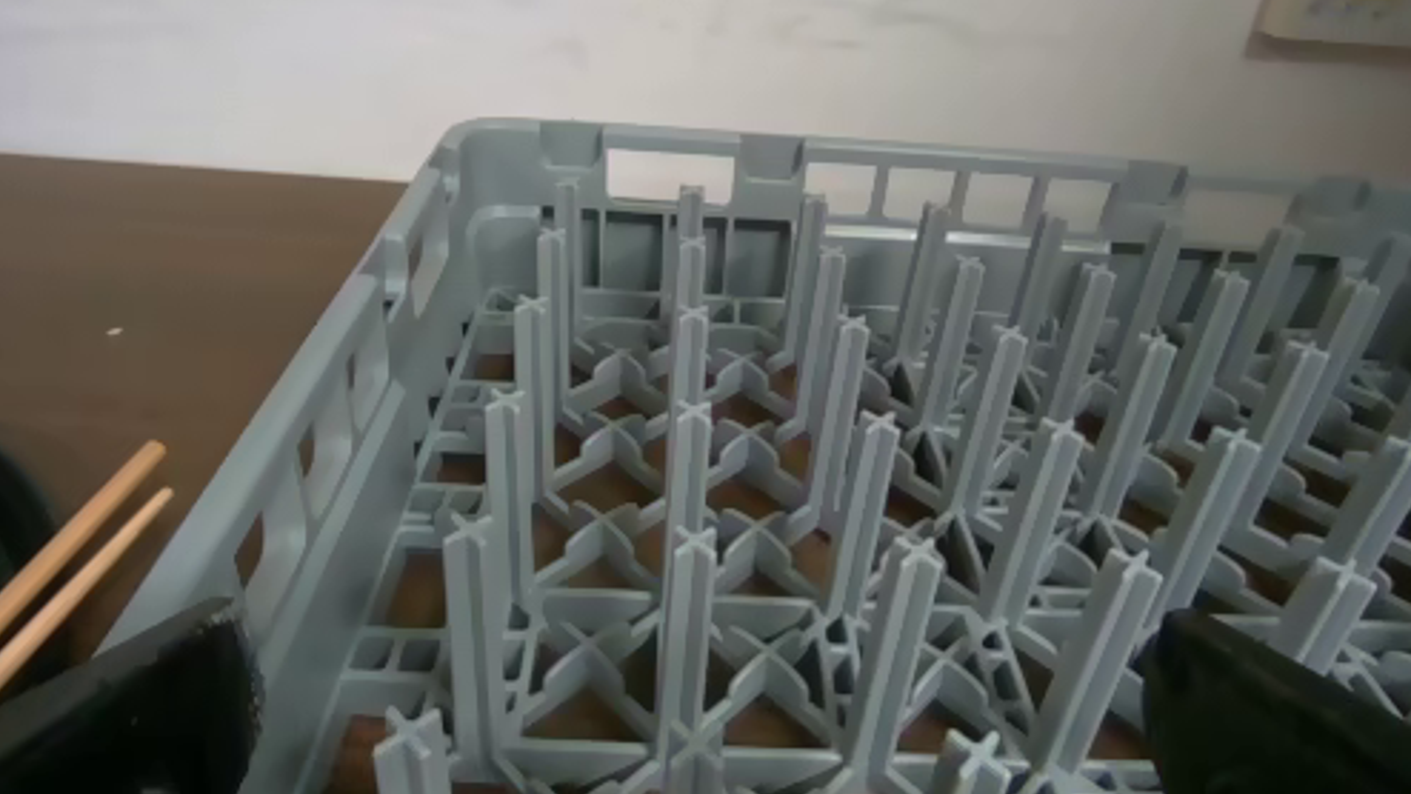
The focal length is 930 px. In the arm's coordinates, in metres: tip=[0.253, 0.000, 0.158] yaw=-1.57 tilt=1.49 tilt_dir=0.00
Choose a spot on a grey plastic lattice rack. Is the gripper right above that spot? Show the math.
Grey plastic lattice rack: pixel (735, 486)
Going straight down, the gripper lands: below the picture
Error right in the picture ≈ 0.023 m
Error up in the picture ≈ 0.218 m
Picture right, in the arm's axes = (cos(yaw), sin(yaw)) = (cos(-1.57), sin(-1.57)) = (0.001, -1.000)
Picture up, in the arm's axes = (-sin(yaw), cos(yaw)) = (1.000, 0.001)
Move = error right · picture right + error up · picture up = 0.023 · (0.001, -1.000) + 0.218 · (1.000, 0.001) = (0.218, -0.023) m
Target = tip + move = (0.253, 0.000) + (0.218, -0.023) = (0.471, -0.023) m
Distance to move = √(0.218² + (-0.023)²) = 0.219 m
Lined up (within 0.02 m)? 0.219 ≥ 0.02, so no
